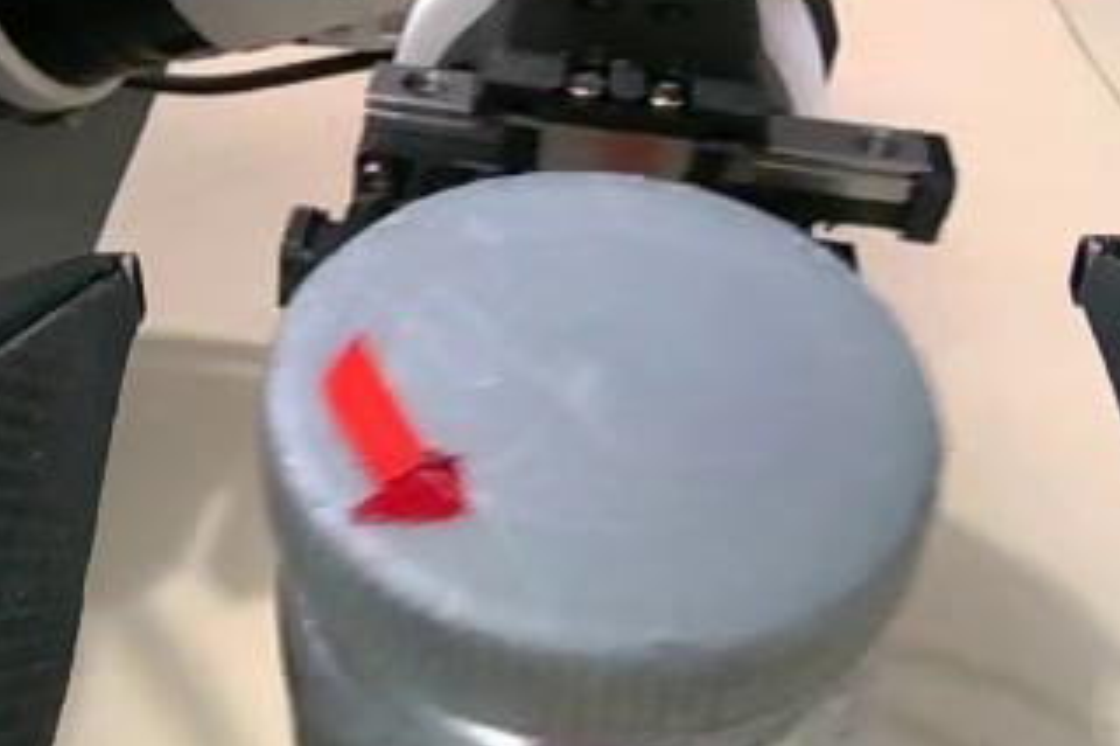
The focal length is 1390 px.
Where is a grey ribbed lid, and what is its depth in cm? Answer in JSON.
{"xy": [684, 415], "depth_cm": 9.9}
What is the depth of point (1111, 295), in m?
0.100
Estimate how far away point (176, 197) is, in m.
0.430
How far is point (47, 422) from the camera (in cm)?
8.6
